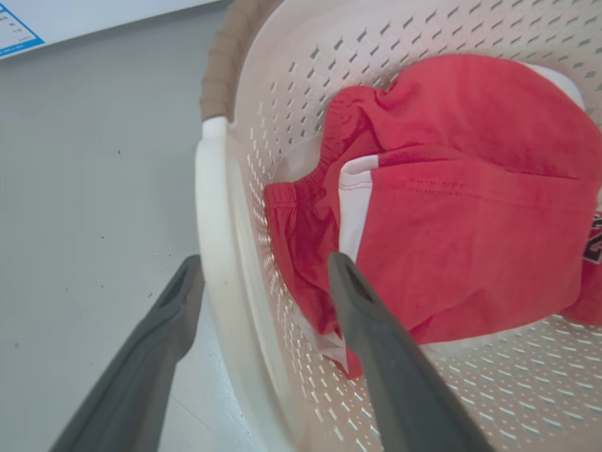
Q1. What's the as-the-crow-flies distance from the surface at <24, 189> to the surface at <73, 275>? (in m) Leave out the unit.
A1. 0.085

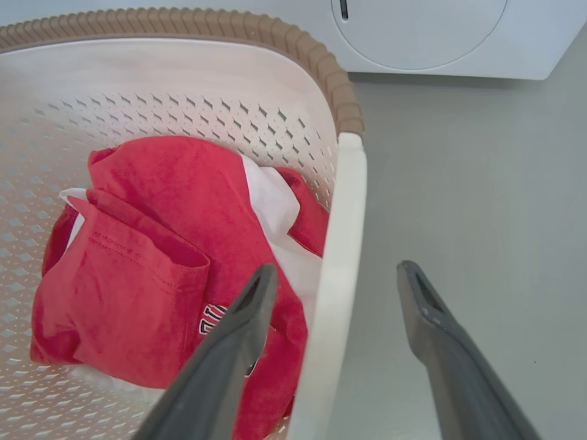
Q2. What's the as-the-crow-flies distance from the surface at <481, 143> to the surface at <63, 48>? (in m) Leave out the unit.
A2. 0.308

